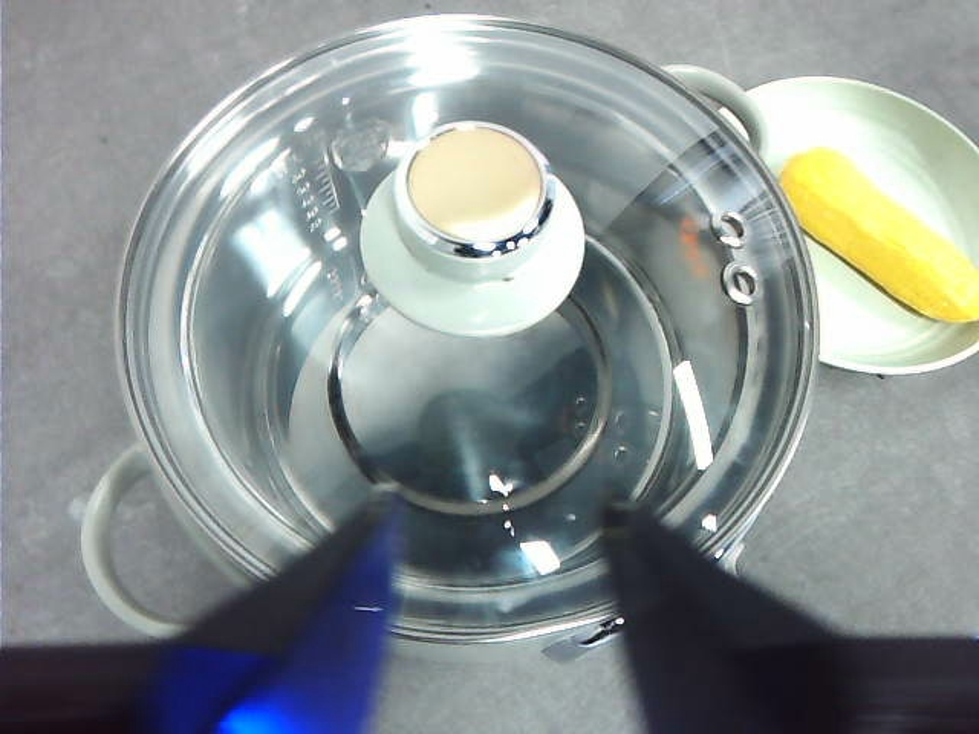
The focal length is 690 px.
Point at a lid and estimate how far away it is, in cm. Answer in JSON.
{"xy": [687, 306], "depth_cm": 29.6}
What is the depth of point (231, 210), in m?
0.277
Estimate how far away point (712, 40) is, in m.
0.488
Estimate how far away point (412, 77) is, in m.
0.296
